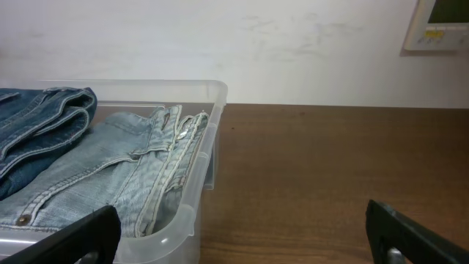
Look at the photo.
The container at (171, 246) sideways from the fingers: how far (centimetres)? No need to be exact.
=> left 3 centimetres
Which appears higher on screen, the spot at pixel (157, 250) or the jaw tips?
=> the jaw tips
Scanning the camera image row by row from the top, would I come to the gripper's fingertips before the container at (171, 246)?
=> yes
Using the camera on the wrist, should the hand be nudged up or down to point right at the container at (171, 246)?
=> down
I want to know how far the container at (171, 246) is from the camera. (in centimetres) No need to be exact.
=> ~13 centimetres
